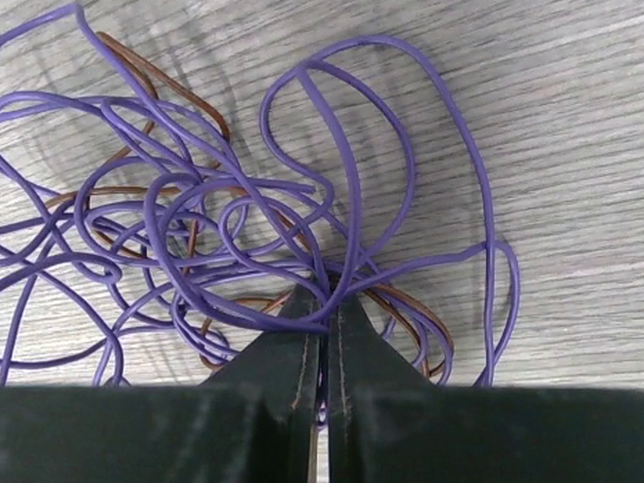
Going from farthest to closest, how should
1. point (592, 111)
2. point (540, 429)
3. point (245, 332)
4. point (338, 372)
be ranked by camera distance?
point (245, 332) → point (592, 111) → point (338, 372) → point (540, 429)

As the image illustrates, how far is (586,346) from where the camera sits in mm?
133

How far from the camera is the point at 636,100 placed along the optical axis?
104 millimetres

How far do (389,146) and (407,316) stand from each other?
0.047 metres

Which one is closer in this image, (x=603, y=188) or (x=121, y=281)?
(x=603, y=188)

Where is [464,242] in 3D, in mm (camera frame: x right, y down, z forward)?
(35, 0, 131)

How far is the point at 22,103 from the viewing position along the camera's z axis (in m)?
0.155

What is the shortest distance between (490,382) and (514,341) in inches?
0.50

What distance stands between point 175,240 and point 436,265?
75 millimetres

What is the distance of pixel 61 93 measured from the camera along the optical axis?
149 mm

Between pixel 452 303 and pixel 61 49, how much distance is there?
122 millimetres

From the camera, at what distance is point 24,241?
0.600 ft

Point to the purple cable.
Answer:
(348,110)

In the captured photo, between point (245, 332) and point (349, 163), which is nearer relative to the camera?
point (349, 163)

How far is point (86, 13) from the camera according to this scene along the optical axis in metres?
0.135

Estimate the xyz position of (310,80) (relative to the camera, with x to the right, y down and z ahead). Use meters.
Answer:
(-0.002, -0.036, 0.120)

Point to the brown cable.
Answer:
(155, 74)

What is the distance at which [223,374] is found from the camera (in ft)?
0.286

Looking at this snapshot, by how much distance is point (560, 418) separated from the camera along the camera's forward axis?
1.30 inches
